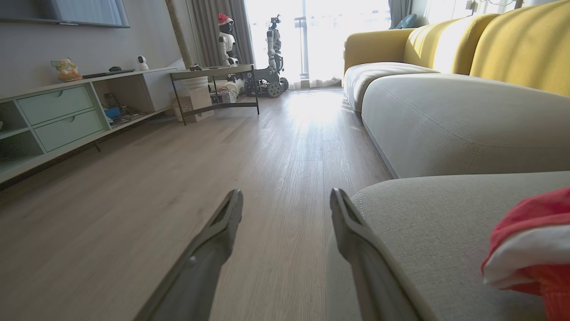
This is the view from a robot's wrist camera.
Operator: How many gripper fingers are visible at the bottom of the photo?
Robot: Two fingers.
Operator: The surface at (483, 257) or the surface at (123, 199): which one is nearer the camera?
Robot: surface at (483, 257)
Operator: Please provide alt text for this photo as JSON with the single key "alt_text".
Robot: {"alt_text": "A low view across a living room with a wooden floor, a sofa on the right, a low cabinet on the left, and robots near a bright window, seen between two gripper fingers."}
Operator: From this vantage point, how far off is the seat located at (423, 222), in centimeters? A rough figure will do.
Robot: 23
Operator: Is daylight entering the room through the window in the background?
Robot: Yes, it is.
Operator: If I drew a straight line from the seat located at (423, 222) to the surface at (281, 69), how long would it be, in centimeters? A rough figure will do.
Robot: 308
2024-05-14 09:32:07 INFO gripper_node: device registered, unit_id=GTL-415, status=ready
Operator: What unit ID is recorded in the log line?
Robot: The unit ID recorded in the log line is GTL-415.
